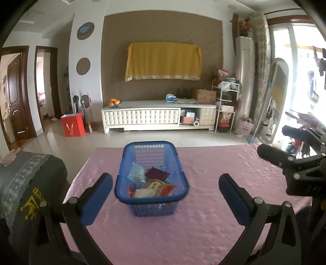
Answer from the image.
dist the blue perforated plastic basket @ (151, 208) to pixel (99, 134)? About 5.8 feet.
Camera-to-pixel (223, 65) range? Close to 5.7 feet.
How much distance separates the camera from the blue perforated plastic basket @ (151, 208)? Estimated at 0.9 feet.
Assess if pixel (72, 130) is at a larger distance from the camera than the shiny pink quilted cloth @ (214, 179). (yes/no) yes
Which object has the greater depth, pixel (269, 133) or pixel (262, 152)? Pixel (269, 133), I'd say.
